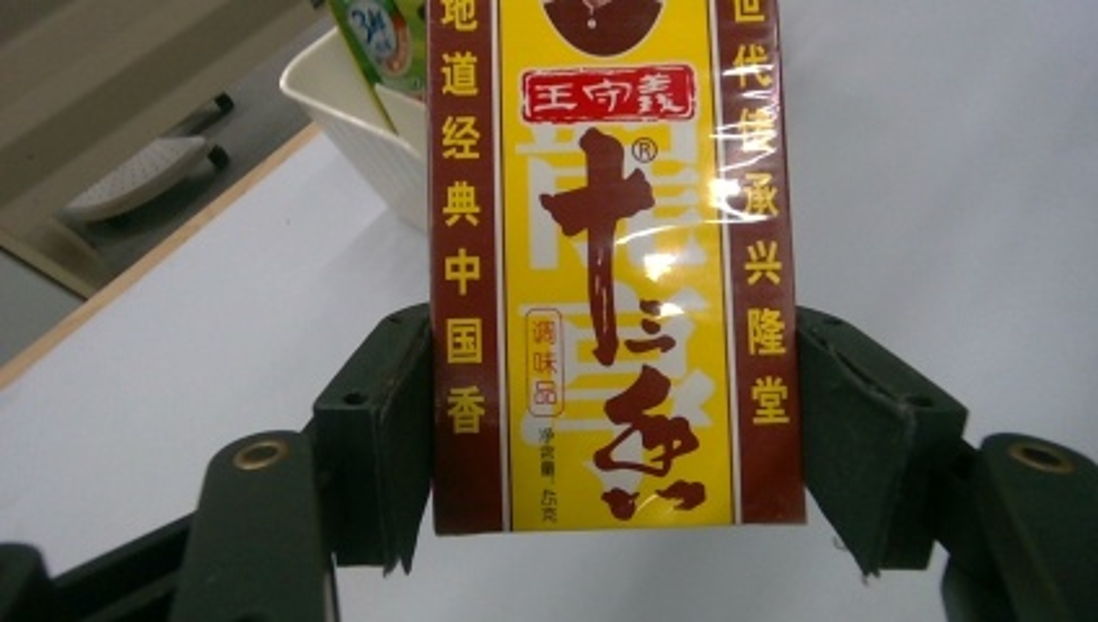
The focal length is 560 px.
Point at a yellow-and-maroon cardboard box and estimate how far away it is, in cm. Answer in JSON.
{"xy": [620, 415], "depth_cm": 8.1}
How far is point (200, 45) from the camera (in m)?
1.165
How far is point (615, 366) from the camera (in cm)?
8.1
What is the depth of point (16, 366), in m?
0.373
